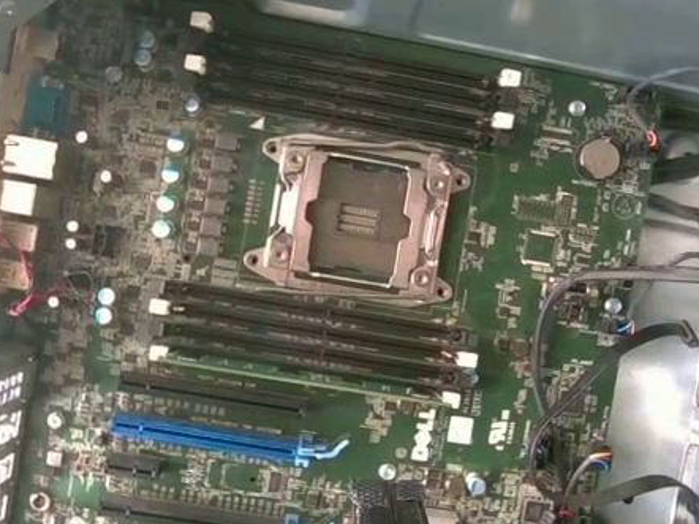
Question: The motherboard seen at (517, 231) and the empty processor socket seen at (356, 216): distance? A rough figure will do. Tell me briefly.
Answer: Close to 82 mm.

Question: What distance separates the spot at (30, 309) from the camera? A rough figure will do. Tell me briefly.
Answer: About 306 mm from the camera.

Question: camera to the empty processor socket seen at (356, 216) distance pls
A rough figure will do. Answer in a sentence.
Answer: I'd estimate 310 mm.

Question: Compute the norm of the vector from the spot at (203, 201) to the spot at (445, 40). A rough figure will do. Tell me briefly.
Answer: Close to 143 mm.

